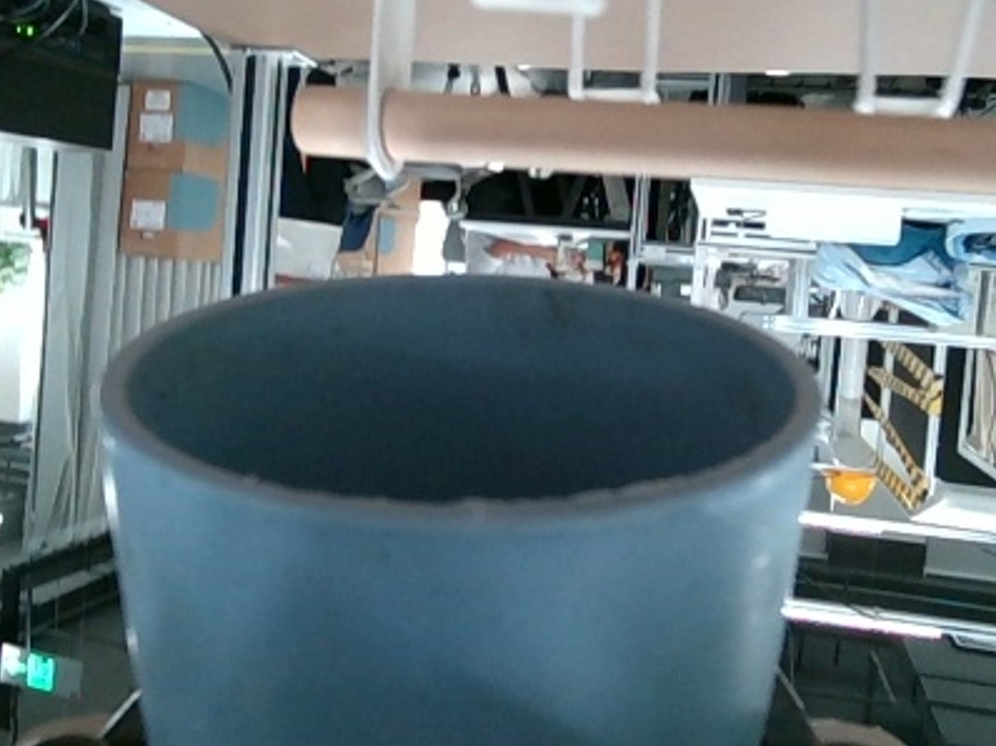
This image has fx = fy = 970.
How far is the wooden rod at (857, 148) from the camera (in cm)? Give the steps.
Actual size ≈ 1.3 cm
Edge pixels: (855, 188), (859, 115)
Apparent size = √((859 − 855)² + (188 − 115)²) = 73 px
Distance = focal length × actual size ÷ apparent size = 970 × 1.3 ÷ 73 = 17.3 cm
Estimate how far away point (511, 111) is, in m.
0.18
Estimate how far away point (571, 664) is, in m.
0.08
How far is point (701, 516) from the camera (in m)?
0.08
